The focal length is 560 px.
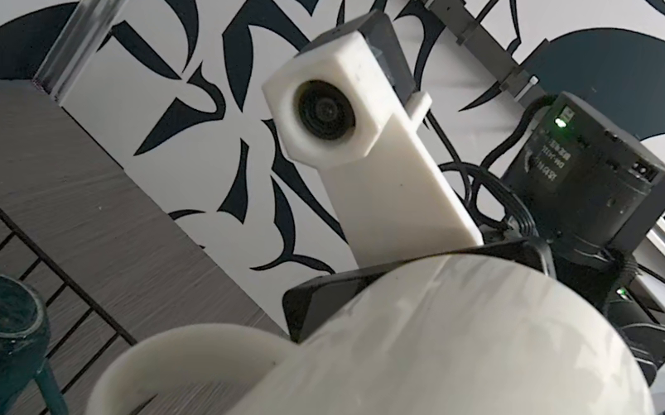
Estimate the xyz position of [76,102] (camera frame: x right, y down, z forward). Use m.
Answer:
(-0.389, -0.150, 0.912)

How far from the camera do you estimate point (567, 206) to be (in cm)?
23.0

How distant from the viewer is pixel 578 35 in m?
0.711

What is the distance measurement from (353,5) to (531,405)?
758 mm

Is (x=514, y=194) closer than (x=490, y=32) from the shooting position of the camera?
Yes

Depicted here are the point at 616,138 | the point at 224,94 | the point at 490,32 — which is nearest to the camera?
the point at 616,138

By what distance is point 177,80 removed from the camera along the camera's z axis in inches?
34.08

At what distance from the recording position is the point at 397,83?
18.9 cm

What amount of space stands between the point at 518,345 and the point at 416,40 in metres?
0.720

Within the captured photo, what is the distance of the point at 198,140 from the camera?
873mm

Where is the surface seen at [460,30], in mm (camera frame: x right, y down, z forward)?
(171, -217, 725)

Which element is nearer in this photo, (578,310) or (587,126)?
(578,310)

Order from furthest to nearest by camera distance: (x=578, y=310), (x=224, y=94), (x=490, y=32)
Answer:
1. (x=224, y=94)
2. (x=490, y=32)
3. (x=578, y=310)

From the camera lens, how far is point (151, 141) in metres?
0.891

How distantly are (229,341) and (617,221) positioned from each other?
0.184m

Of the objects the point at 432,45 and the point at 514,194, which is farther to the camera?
the point at 432,45

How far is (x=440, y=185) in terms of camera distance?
183 mm

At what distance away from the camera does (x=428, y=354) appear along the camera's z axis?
0.088m

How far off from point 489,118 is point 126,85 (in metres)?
0.547

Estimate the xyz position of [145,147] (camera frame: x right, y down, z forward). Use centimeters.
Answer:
(-28.2, -8.5, 89.5)

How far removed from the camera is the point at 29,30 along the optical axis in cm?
79.6

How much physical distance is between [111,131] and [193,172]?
143mm

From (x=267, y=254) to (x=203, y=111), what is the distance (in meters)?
0.223
